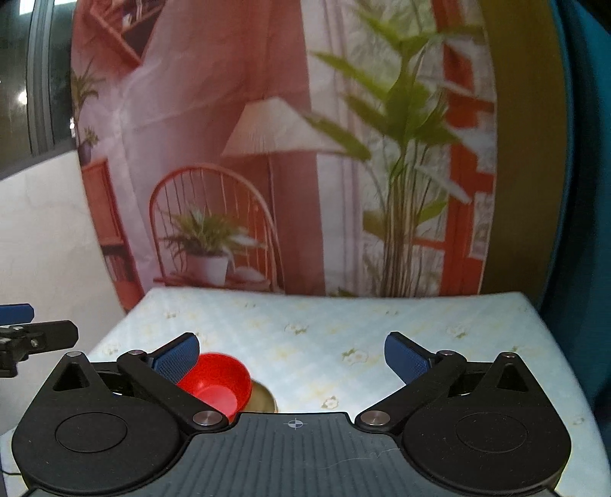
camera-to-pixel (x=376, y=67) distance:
45.6 cm
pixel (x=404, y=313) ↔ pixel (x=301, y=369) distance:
25.5 cm
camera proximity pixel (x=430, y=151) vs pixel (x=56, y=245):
Pixel (x=430, y=151)
